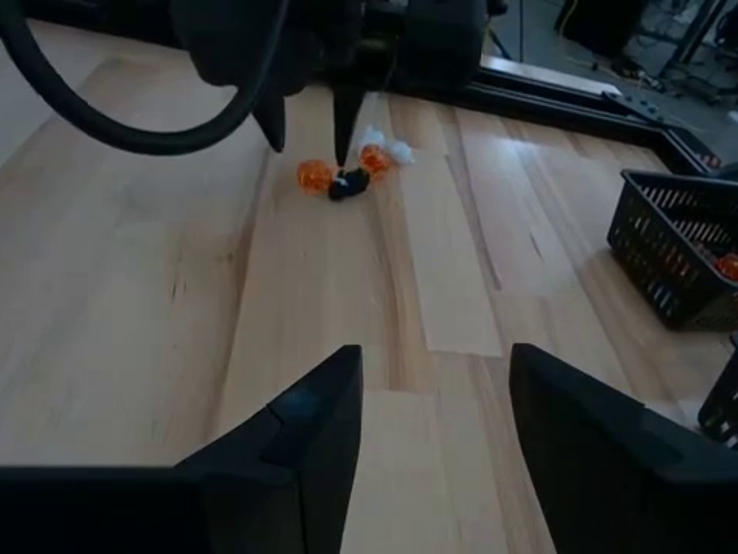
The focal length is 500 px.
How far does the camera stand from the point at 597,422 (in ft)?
0.22

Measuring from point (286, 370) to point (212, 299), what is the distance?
5.3 centimetres

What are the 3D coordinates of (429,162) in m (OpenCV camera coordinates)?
(0.048, -0.090, 0.389)

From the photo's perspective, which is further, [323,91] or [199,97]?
[323,91]

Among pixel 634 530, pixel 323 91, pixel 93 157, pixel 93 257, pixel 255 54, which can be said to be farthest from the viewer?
pixel 323 91

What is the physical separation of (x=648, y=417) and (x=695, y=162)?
495 mm

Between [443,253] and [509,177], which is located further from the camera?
[509,177]

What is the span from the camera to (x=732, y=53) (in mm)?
3534

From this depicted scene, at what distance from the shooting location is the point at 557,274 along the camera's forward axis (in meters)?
0.32

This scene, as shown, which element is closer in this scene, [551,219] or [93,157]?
[93,157]

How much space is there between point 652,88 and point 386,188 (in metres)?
4.00

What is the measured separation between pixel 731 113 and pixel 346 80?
4430 millimetres

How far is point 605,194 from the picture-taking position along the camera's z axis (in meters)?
0.42

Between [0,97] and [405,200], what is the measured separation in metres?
0.27

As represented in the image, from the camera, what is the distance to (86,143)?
31.0 cm

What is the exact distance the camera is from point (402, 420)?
215 mm

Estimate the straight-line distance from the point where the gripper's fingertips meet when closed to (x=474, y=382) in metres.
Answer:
0.14

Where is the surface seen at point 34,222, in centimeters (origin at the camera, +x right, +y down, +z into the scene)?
(-16.7, -2.7, 25.3)

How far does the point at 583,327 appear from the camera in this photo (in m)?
0.29

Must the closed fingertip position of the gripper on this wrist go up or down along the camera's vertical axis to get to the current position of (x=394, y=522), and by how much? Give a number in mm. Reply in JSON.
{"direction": "down", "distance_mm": 72}

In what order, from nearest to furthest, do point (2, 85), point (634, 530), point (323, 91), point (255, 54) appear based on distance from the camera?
point (634, 530)
point (255, 54)
point (2, 85)
point (323, 91)

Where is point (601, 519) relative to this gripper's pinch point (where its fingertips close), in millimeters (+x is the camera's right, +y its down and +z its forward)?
(17, 15, -42)

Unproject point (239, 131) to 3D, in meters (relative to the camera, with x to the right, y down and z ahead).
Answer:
(-0.093, -0.104, 0.359)

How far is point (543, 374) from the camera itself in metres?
0.09

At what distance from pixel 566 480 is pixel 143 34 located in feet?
1.59

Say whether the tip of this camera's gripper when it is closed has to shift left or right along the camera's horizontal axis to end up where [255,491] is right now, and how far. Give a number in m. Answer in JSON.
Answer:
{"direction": "left", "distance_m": 0.026}

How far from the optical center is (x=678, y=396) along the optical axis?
261mm
